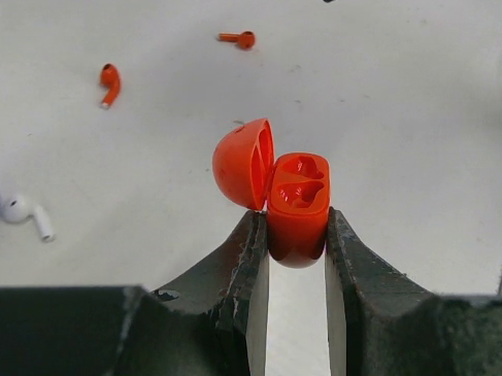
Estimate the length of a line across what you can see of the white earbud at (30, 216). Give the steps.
Actual span ≈ 2.8 cm
Endpoints: (5, 203), (52, 229)
Span in the image = √((52 - 5)² + (229 - 203)²) = 54 px
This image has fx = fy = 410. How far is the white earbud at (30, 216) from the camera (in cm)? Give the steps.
Distance = focal length × actual span / span in the image = 410 × 2.8 / 54 = 21.3 cm
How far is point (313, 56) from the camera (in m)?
0.383
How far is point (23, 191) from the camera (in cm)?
23.5
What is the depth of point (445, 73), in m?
0.439
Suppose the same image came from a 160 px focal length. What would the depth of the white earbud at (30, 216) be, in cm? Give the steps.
Distance = focal length × actual span / span in the image = 160 × 2.8 / 54 = 8.3 cm
